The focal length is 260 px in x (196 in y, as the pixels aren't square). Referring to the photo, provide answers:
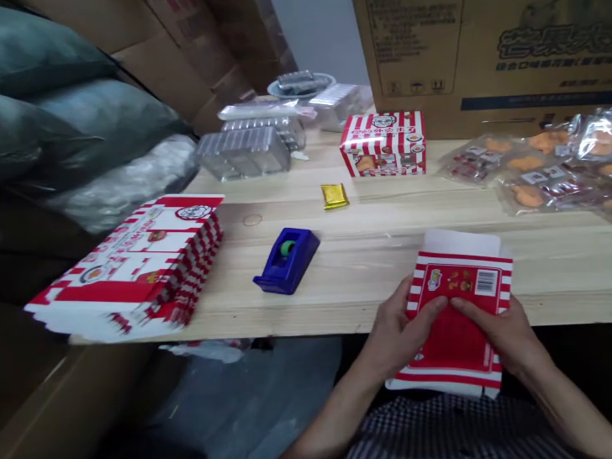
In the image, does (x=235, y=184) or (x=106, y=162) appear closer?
(x=235, y=184)

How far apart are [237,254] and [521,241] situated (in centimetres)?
60.3

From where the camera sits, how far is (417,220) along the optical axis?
55.0cm

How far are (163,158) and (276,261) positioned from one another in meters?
0.772

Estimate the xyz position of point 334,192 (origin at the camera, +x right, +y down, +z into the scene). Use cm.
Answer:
(7.1, -12.3, 66.7)

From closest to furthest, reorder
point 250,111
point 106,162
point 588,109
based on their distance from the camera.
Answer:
point 588,109
point 250,111
point 106,162

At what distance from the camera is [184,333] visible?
56.9 cm

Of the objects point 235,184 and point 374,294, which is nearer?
point 374,294

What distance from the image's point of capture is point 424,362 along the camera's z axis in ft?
1.023

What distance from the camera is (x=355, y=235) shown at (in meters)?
0.579

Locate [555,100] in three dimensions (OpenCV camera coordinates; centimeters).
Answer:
(60.2, -42.5, 46.7)

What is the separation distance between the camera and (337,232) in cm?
60.2

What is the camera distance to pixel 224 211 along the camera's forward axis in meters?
0.767

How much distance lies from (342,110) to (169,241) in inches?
26.96

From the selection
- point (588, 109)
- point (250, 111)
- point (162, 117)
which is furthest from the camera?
point (162, 117)

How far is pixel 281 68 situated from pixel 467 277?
6.367ft

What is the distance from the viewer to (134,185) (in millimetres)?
1011

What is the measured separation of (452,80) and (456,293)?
631 mm

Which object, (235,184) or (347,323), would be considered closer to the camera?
(347,323)

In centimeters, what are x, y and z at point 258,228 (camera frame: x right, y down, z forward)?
(-10.2, -0.4, 69.2)

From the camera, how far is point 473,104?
0.553 meters

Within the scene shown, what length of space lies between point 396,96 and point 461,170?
11.93 inches

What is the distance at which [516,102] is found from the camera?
512mm
